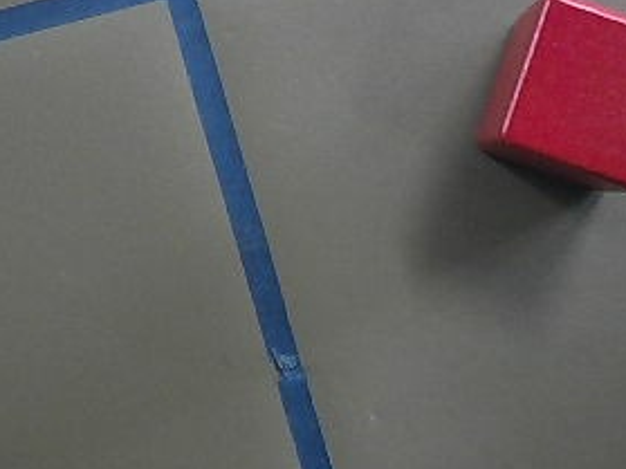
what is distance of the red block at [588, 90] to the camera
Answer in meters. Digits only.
0.302
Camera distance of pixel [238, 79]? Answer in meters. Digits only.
0.350
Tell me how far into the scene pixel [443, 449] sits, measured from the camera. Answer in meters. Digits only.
0.356
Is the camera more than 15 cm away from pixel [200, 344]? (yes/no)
Yes
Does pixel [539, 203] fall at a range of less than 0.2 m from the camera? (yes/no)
No
